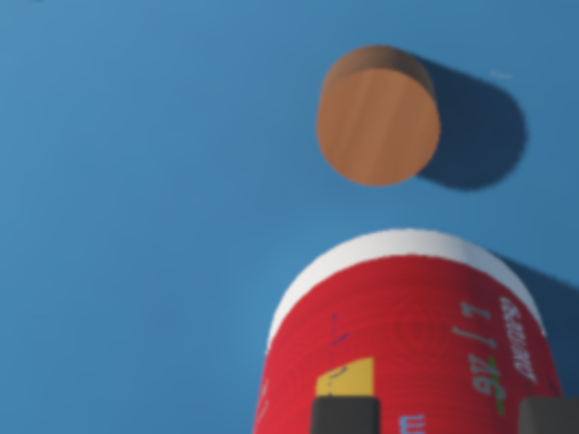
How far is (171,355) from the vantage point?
0.309m

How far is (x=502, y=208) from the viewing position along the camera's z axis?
0.945 ft

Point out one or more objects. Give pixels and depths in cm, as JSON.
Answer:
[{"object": "cylinder", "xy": [376, 115], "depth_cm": 26.0}]

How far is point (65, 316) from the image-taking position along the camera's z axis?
30.6 cm

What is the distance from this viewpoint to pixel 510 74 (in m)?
0.276

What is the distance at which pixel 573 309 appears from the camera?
29.7 centimetres

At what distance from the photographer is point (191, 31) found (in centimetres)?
27.7
